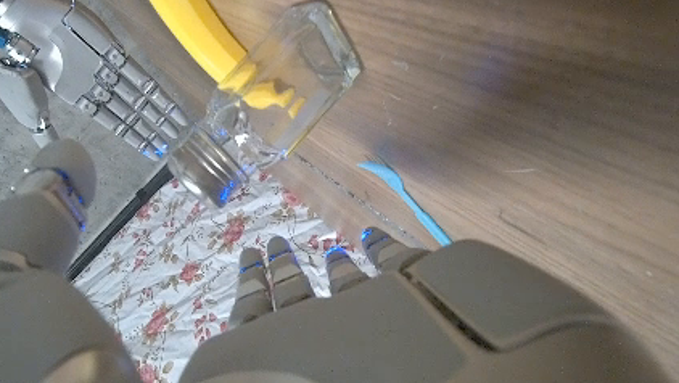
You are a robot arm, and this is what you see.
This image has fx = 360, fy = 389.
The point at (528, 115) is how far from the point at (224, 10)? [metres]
0.216 m
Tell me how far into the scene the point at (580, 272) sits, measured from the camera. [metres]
0.184 m
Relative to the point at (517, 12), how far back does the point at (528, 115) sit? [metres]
0.024 m
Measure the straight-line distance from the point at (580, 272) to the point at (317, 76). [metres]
0.148 m
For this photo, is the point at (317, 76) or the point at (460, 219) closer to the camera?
the point at (317, 76)
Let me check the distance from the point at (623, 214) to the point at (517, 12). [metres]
0.076 m
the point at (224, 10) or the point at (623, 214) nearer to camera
the point at (623, 214)
